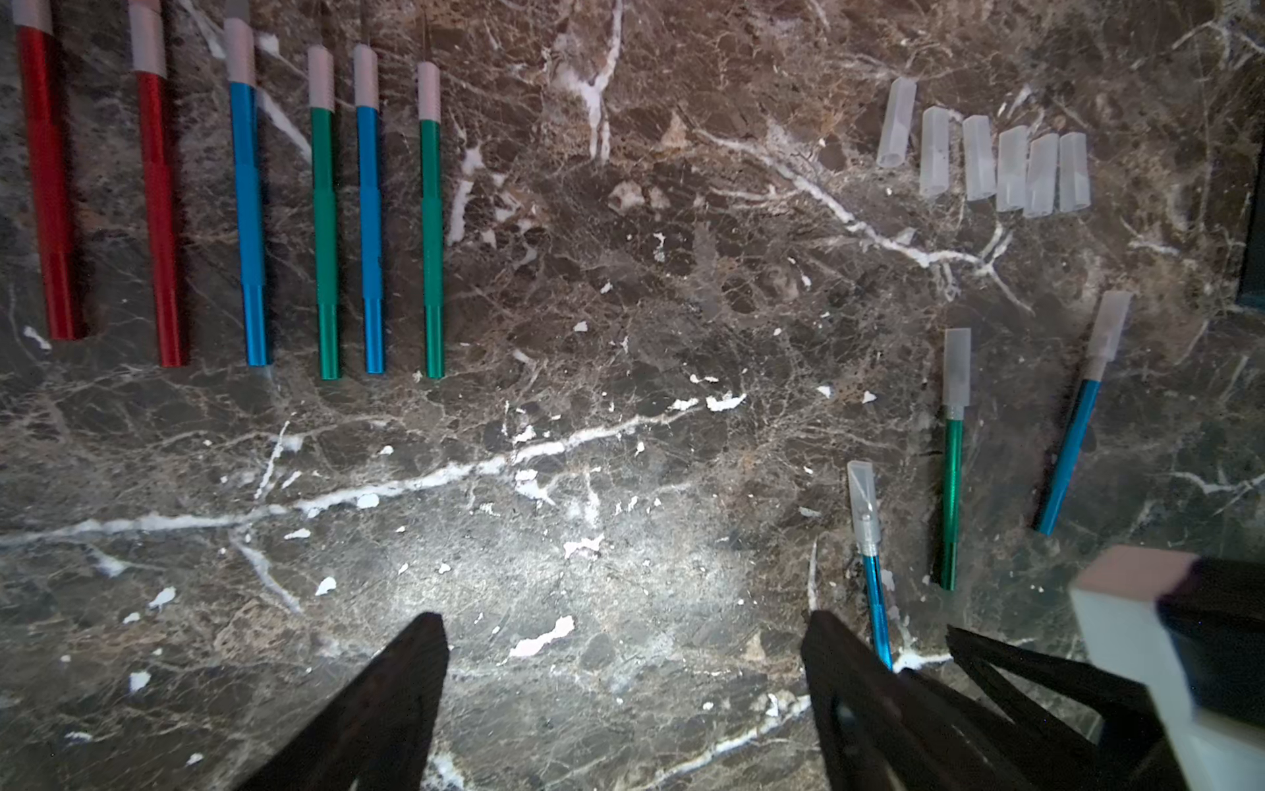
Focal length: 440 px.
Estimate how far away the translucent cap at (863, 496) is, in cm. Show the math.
Physical size ≈ 4.9 cm
Edges: (859, 461), (870, 556)
Apparent size = √((870 − 859)² + (556 − 461)²) = 96 px
Depth = focal length × physical size / apparent size = 440 × 4.9 / 96 = 22.5 cm
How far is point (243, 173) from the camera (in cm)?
15.9
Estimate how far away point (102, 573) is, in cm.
16.3
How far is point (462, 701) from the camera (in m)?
0.199
